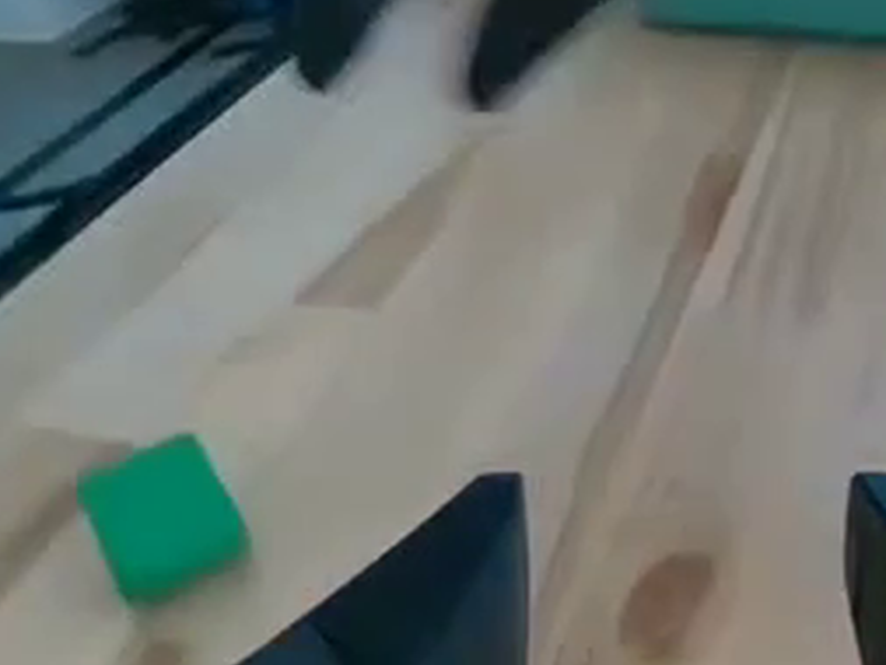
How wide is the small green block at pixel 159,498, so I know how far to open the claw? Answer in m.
around 0.029 m
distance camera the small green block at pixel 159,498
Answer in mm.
around 264 mm
